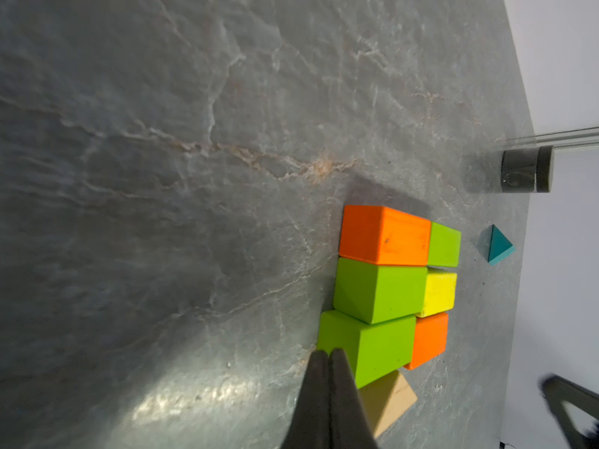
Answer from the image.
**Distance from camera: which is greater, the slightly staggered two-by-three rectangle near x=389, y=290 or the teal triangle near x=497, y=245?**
The teal triangle

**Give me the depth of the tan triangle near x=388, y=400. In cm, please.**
~14.5 centimeters

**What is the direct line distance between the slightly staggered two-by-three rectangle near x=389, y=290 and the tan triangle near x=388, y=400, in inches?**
~2.4 inches

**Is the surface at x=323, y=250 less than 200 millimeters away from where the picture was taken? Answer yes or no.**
Yes

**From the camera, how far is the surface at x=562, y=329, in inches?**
~20.0 inches

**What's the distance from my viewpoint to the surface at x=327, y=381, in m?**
~0.078 meters

